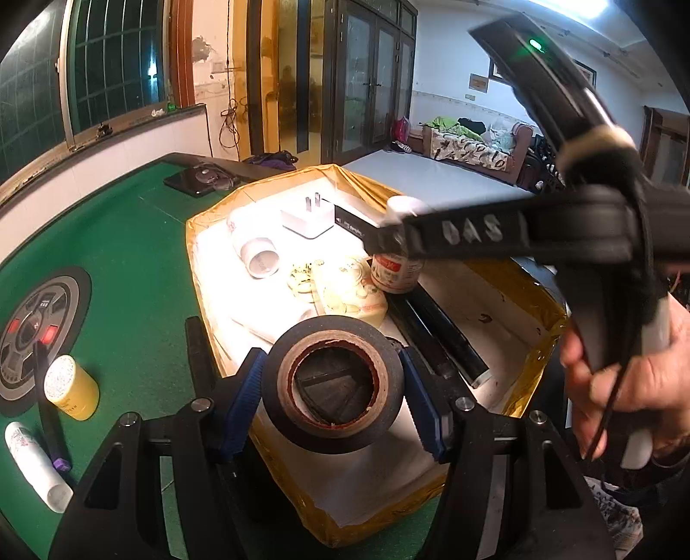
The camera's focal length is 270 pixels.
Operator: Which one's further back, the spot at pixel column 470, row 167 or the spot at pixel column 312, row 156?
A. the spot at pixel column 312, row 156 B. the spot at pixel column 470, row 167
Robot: B.
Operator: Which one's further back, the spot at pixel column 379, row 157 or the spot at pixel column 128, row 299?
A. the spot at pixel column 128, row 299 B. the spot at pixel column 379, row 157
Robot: B.
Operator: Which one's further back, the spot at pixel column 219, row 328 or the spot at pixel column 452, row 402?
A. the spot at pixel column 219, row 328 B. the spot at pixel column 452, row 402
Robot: A.
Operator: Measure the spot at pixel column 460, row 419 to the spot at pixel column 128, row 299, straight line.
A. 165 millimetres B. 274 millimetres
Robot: B.
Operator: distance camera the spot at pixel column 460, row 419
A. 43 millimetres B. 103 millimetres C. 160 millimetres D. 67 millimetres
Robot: D.
